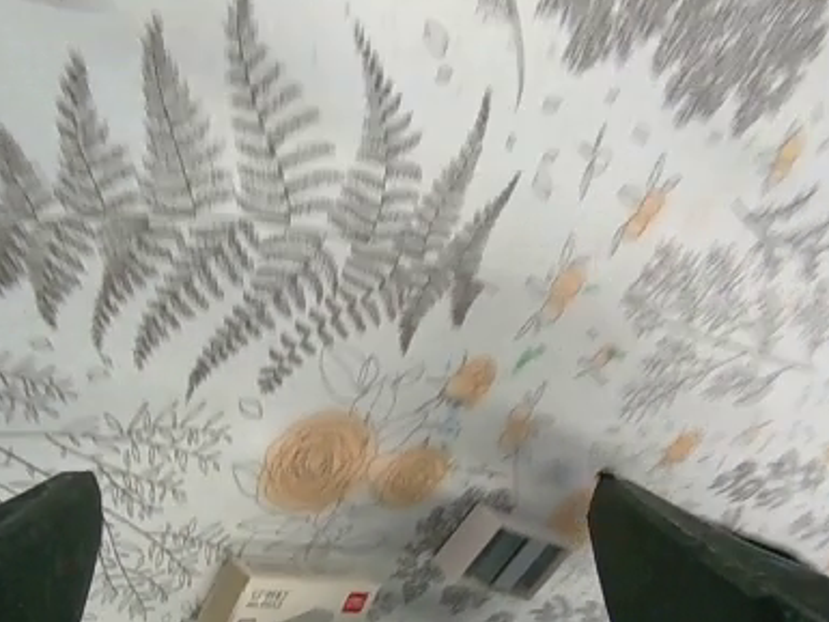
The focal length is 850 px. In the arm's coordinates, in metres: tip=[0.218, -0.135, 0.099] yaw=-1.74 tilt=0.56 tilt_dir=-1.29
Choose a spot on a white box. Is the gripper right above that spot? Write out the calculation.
White box: at (263, 605)
Spot straight below the gripper: (182, 285)
Error right in the image ≈ 0.008 m
Error up in the image ≈ -0.112 m
Image right, in the arm's axes = (cos(yaw), sin(yaw)) = (cos(-1.74), sin(-1.74)) = (-0.168, -0.986)
Image up, in the arm's axes = (-sin(yaw), cos(yaw)) = (0.986, -0.168)
Move = error right × image right + error up × image up = 0.008 × (-0.168, -0.986) + (-0.112) × (0.986, -0.168) = (-0.112, 0.011) m
Goal = tip + move = (0.218, -0.135) + (-0.112, 0.011) = (0.106, -0.124) m
Length of the move = √((-0.112)² + 0.011²) = 0.113 m
Lined up (within 0.02 m)? 0.113 ≥ 0.02, so no
